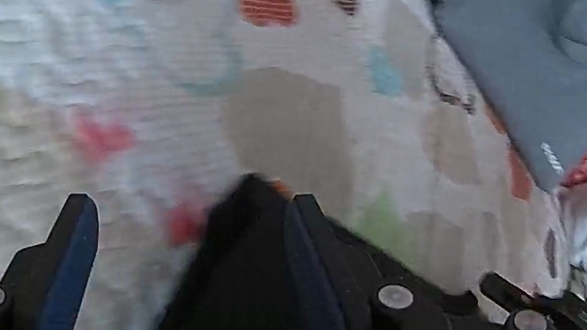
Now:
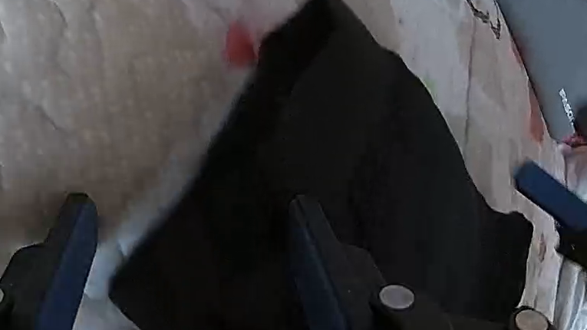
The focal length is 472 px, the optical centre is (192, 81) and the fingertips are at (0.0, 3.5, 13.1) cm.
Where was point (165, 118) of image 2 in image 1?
[118, 304]
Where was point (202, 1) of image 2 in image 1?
[146, 196]
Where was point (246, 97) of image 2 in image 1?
[187, 273]
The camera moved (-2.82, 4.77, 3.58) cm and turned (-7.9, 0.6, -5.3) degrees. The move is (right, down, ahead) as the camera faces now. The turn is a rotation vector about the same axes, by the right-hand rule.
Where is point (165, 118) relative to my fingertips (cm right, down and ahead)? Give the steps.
Match in image 1: (118, 304)
Lens distortion: too large to triangulate
Estimated depth: about 14.3 cm
Right of the camera = (x - centre x) * depth / focal length = (165 - 192) * 14.3 / 472 = -0.8 cm
Down from the camera = (y - centre y) * depth / focal length = (118 - 81) * 14.3 / 472 = 1.1 cm
From the fingertips = (right, down, depth) - fingertips = (-0.8, 1.1, 14.3) - (0.0, 3.5, 13.1) = (-0.8, -2.4, 1.2) cm
Would closing now pinch that exact spot? no
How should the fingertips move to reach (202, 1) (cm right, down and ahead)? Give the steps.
Match in image 1: (146, 196)
Lens distortion: small
Corrected for the turn = (146, 196) rotated by (7.9, -0.6, 5.3) degrees = (135, 124)
Parallax in y = 124 - 1 = 123 px
Pixels from centre = 124 - 81 = 43 px
Depth = (focal length * move down - pixels from centre * move ahead) / parallax = (472 * 4.77 - 43 * 3.58) / 123 = (2251.44 - 153.94) / 123 = 2097.5 / 123 = 17.1 cm
Right of the camera = (x - centre x) * depth / focal length = (202 - 192) * 17.1 / 472 = 0.4 cm
Down from the camera = (y - centre y) * depth / focal length = (1 - 81) * 17.1 / 472 = -2.9 cm
From the fingertips = (right, down, depth) - fingertips = (0.4, -2.9, 17.1) - (0.0, 3.5, 13.1) = (0.4, -6.4, 4.0) cm
Would closing now pinch that exact spot? no
